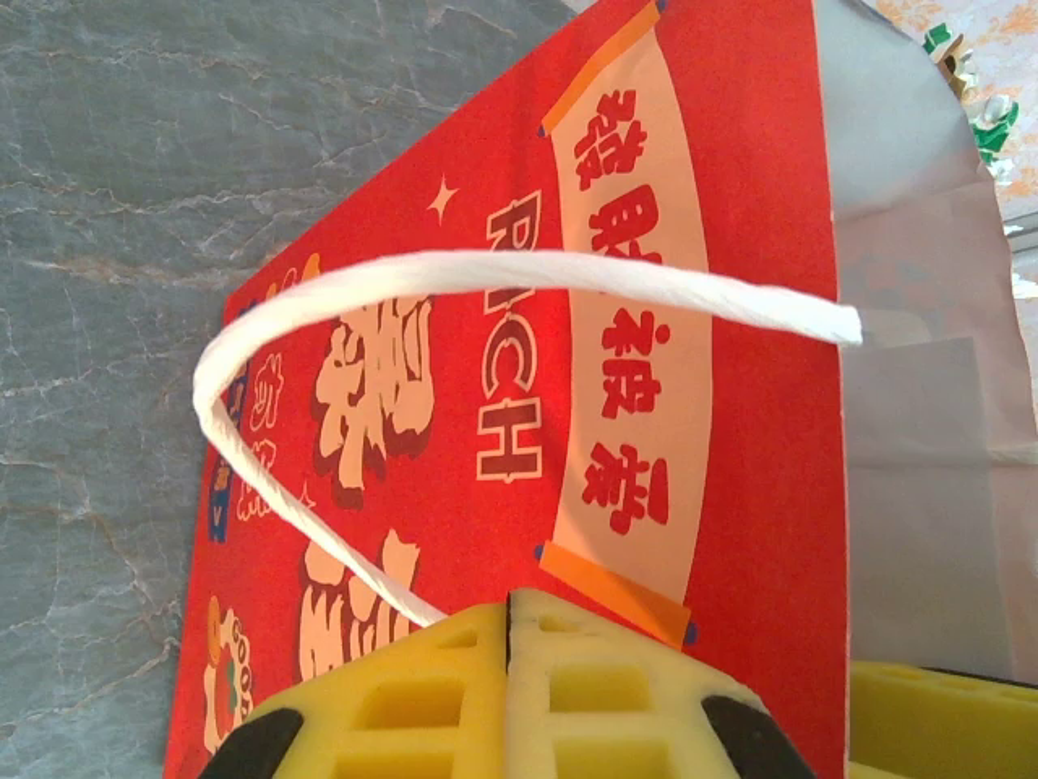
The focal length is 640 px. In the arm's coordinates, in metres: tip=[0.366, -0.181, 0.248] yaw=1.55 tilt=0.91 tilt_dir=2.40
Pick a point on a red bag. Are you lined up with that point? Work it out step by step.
Red bag: at (628, 458)
Going straight down, the gripper lands at: (172, 551)
Error right in the picture ≈ 0.014 m
Error up in the picture ≈ 0.025 m
Picture right, in the arm's axes = (cos(yaw), sin(yaw)) = (cos(1.55), sin(1.55)) = (0.021, 1.000)
Picture up, in the arm's axes = (-sin(yaw), cos(yaw)) = (-1.000, 0.021)
Move = error right * picture right + error up * picture up = 0.014 * (0.021, 1.000) + 0.025 * (-1.000, 0.021) = (-0.025, 0.015) m
Target = tip + move = (0.366, -0.181) + (-0.025, 0.015) = (0.341, -0.166) m
Distance to move = sqrt((-0.025)^2 + 0.015^2) = 0.029 m
Lined up (within 0.02 m)? 0.029 >= 0.02, so no
